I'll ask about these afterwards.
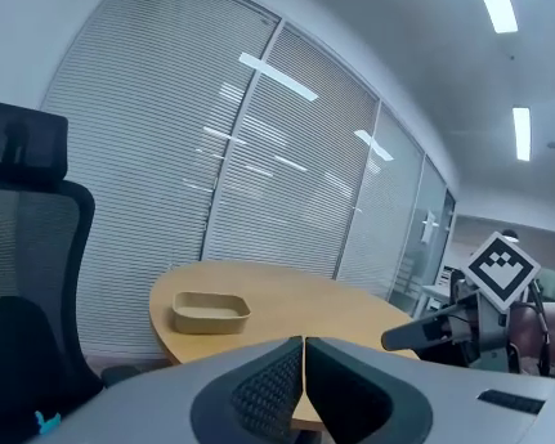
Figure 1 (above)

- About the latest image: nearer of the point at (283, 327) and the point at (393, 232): the point at (283, 327)
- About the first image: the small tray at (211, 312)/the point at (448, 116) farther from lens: the point at (448, 116)
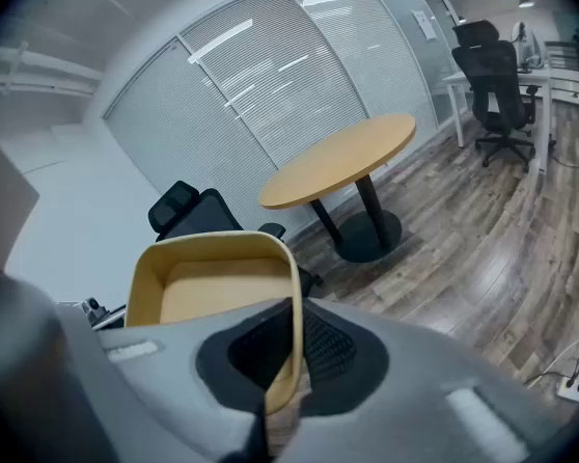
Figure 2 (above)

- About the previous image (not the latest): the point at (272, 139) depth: 135 cm
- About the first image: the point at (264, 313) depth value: 57 cm
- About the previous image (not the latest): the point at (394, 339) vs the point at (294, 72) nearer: the point at (394, 339)
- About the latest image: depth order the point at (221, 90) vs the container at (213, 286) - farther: the point at (221, 90)
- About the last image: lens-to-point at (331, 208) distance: 185 cm
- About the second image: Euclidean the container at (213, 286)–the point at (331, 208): 183 cm
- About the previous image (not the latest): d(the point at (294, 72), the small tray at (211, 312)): 168 cm
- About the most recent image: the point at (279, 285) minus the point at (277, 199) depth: -65 cm
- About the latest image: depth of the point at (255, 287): 15 cm
